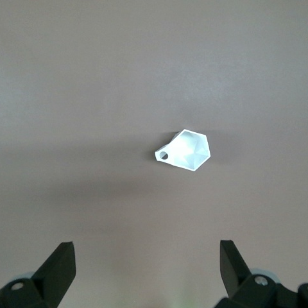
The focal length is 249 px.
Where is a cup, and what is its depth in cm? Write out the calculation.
Location: (187, 149)
Opposite edges: (167, 144), (210, 156)
Apparent size = √((210 - 167)² + (156 - 144)²) = 45 px
True size ≈ 9.8 cm
Depth = focal length × true size / apparent size = 249 × 9.8 / 45 = 54.2 cm
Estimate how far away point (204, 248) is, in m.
0.64
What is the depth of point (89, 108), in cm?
58.2
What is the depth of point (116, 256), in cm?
64.6
